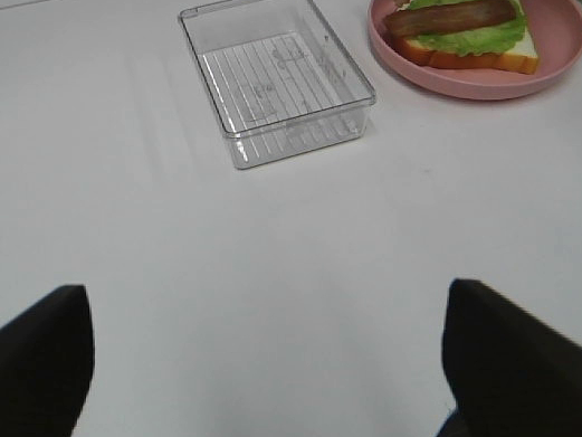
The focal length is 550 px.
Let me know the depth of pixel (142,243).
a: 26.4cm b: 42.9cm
b
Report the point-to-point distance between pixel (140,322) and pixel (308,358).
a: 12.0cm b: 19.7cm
a
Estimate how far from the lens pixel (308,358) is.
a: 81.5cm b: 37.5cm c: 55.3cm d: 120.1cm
b
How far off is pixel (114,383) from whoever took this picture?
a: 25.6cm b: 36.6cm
b
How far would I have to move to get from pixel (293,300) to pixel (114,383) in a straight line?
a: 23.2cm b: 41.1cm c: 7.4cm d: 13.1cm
d
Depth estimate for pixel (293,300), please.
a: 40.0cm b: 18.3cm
a
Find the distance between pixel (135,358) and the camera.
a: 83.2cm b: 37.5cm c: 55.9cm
b
